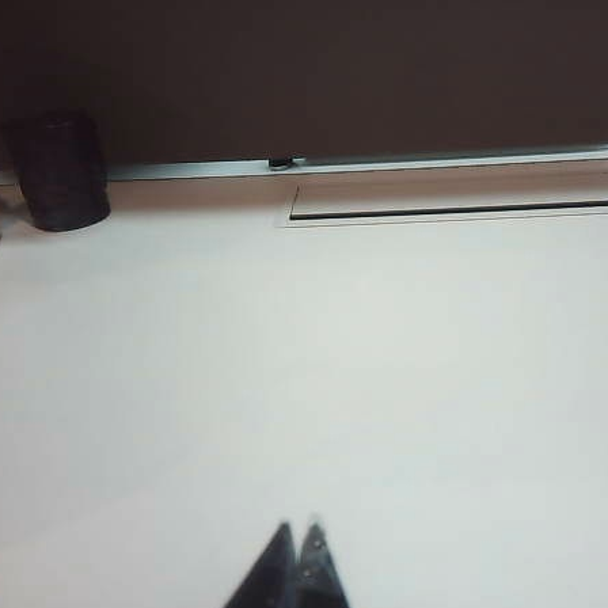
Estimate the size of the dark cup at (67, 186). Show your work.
Real size: about 11.0 cm
Opposite edges: (43, 115), (81, 228)
Size in pixels = sqrt((81 - 43)^2 + (228 - 115)^2) = 119 px
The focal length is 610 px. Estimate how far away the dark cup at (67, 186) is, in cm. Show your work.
Depth = focal length * real size / size in pixels = 610 * 11.0 / 119 = 56.4 cm
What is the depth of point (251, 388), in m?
0.377
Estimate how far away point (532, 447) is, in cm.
32.1
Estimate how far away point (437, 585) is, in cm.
25.6
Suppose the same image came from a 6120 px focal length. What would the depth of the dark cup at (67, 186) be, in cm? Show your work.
Depth = focal length * real size / size in pixels = 6120 * 11.0 / 119 = 565.7 cm
